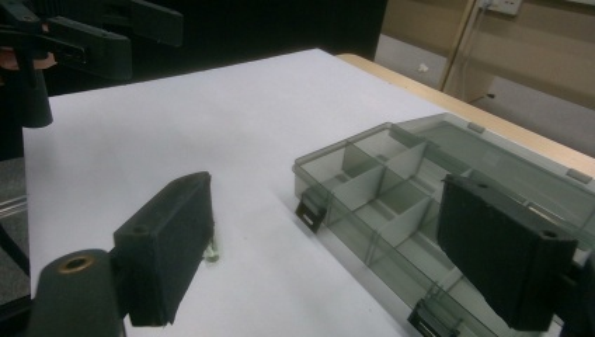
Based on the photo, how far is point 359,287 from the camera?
0.725ft

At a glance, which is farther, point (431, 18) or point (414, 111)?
point (431, 18)

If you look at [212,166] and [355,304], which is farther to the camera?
[212,166]

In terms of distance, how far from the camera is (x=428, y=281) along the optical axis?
0.180m

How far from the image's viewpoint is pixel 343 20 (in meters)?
1.078

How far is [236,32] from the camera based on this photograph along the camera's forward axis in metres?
0.786

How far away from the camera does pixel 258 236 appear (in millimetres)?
252

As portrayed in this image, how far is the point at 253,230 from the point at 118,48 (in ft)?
0.528

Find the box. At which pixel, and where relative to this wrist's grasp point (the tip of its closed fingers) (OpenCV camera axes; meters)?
(392, 190), offset (0.075, 0.013, 0.157)

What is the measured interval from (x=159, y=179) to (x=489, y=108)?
2024mm

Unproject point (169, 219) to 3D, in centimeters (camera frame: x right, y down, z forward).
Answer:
(-2.8, 1.1, 6.7)

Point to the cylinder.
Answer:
(212, 252)

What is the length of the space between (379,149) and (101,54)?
0.267 m

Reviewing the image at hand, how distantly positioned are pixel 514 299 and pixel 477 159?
1.057ft

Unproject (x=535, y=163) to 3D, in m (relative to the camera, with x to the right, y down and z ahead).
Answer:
(0.270, -0.005, 0.342)

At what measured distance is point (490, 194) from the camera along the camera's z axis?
0.081m

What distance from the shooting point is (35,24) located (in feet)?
0.523

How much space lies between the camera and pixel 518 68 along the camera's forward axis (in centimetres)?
137.3

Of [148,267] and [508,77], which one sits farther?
[508,77]
